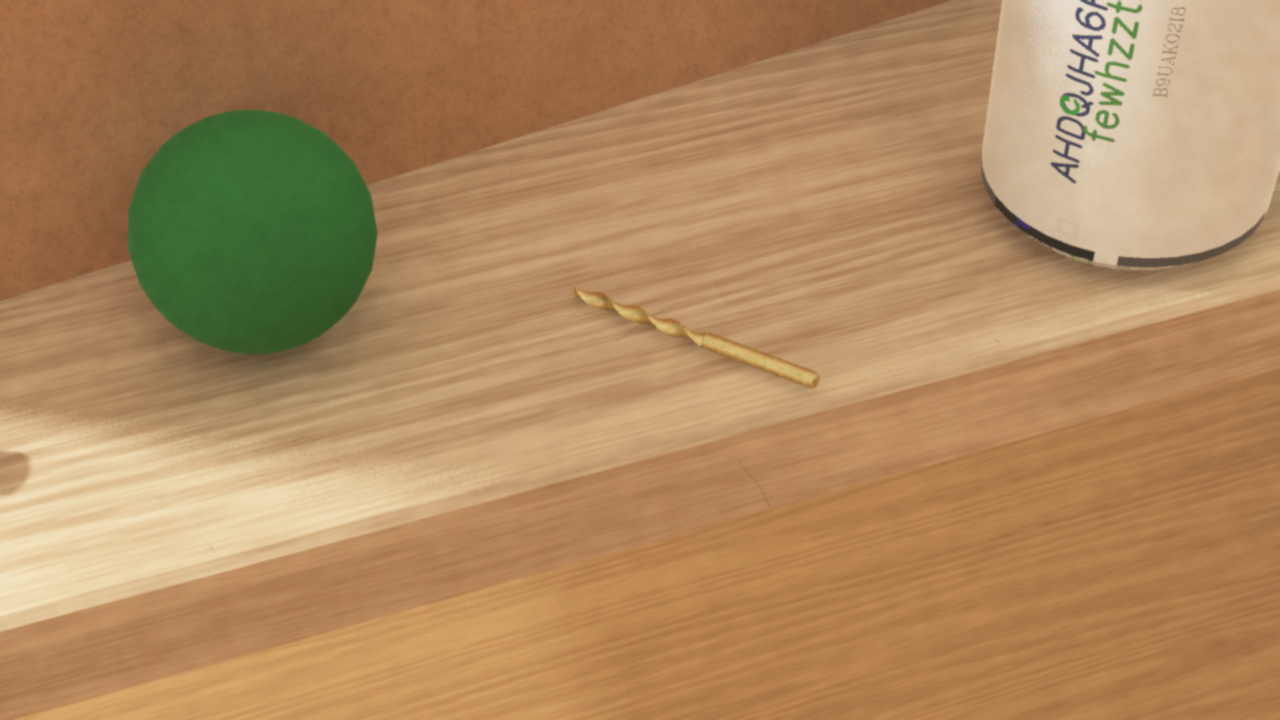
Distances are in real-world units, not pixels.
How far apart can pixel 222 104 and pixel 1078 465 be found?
126.9 centimetres

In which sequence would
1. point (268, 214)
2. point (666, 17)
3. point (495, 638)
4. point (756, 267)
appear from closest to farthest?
point (268, 214) < point (756, 267) < point (666, 17) < point (495, 638)

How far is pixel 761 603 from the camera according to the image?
1.436m

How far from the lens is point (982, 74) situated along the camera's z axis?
1.418ft

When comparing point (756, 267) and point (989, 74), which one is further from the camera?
point (989, 74)

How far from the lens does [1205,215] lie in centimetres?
35.9

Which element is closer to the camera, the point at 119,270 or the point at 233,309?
the point at 233,309

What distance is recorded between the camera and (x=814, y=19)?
439 mm

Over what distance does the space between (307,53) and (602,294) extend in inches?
3.33

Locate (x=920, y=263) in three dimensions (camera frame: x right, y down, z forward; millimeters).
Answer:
(62, -22, 380)

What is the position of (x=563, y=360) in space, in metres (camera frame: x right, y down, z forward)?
(-0.016, 0.000, 0.361)

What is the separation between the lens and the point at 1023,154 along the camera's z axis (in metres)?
0.367

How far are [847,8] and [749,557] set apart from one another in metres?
1.063

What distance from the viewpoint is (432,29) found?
0.388 metres

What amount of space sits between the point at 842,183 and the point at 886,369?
0.063 metres

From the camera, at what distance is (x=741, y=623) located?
1421mm

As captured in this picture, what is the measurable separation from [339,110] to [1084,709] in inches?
43.30

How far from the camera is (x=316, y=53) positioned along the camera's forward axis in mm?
378

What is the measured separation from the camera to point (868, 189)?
40.0 centimetres

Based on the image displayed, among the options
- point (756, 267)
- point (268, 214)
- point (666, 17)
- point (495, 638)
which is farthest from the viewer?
point (495, 638)

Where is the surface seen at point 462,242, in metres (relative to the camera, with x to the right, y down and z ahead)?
(-0.041, -0.027, 0.390)

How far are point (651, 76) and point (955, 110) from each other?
76 millimetres

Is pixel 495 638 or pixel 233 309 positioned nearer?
pixel 233 309
